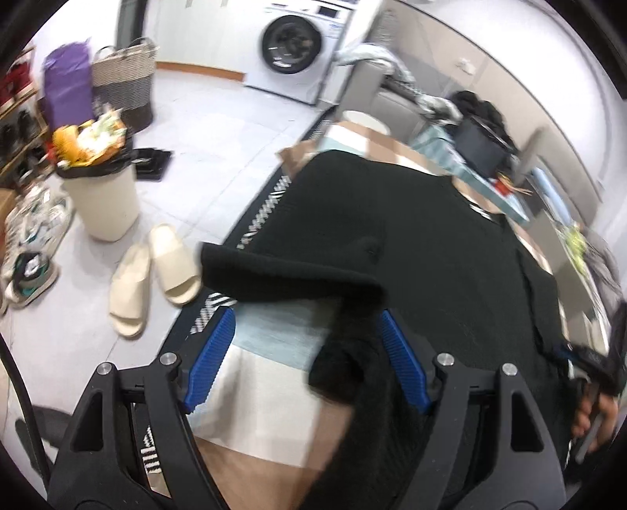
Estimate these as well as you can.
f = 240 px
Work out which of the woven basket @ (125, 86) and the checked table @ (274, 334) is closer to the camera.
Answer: checked table
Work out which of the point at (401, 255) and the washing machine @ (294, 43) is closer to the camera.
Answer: point at (401, 255)
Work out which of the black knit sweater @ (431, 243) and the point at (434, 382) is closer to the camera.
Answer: point at (434, 382)
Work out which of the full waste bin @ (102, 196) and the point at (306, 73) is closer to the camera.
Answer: full waste bin @ (102, 196)
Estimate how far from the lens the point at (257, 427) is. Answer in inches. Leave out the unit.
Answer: 5.0
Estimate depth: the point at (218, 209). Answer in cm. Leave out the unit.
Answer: 88.4
